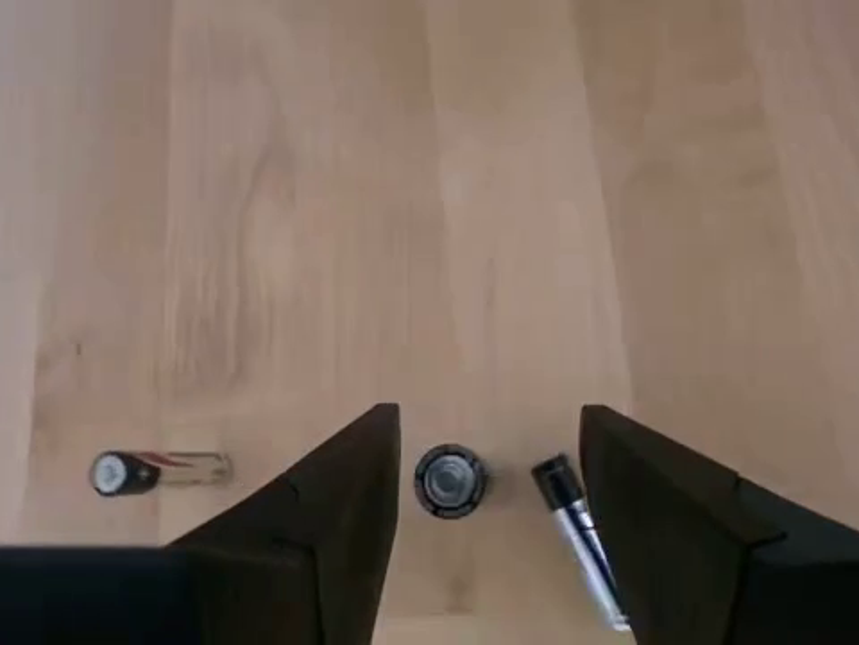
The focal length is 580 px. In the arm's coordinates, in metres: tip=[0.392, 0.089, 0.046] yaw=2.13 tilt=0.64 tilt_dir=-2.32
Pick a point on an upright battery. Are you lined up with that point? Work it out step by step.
Upright battery: at (451, 482)
Where the gripper would land if lowered straight down: (523, 446)
Gap right in the image ≈ -0.010 m
Gap up in the image ≈ -0.010 m
Image right, in the arm's axes = (cos(yaw), sin(yaw)) = (cos(2.13), sin(2.13)) = (-0.531, 0.848)
Image up, in the arm's axes = (-sin(yaw), cos(yaw)) = (-0.848, -0.531)
Move = gap right × image right + gap up × image up = -0.010 × (-0.531, 0.848) + (-0.010) × (-0.848, -0.531) = (0.014, -0.003) m
New position = tip + move = (0.392, 0.089) + (0.014, -0.003) = (0.406, 0.086) m
Distance to move = √(0.014² + (-0.003)²) = 0.014 m
Lined up (within 0.02 m)? 0.014 < 0.02, so yes
